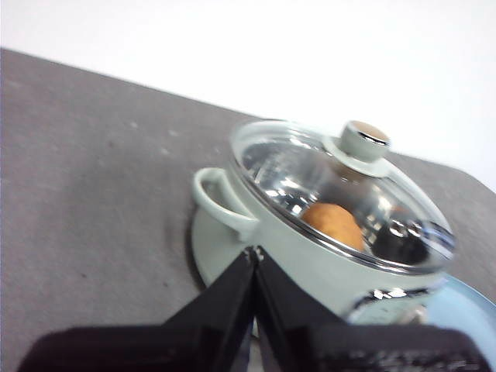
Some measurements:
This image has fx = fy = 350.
(1) If the image centre were the origin and the x-axis pointed right, would the orange-tan potato located at (332, 223)'s x value be positive or negative?
Solution: positive
(2) Is the orange-tan potato located at (332, 223) in the direction the gripper goes when it moves right in the camera image?
Solution: yes
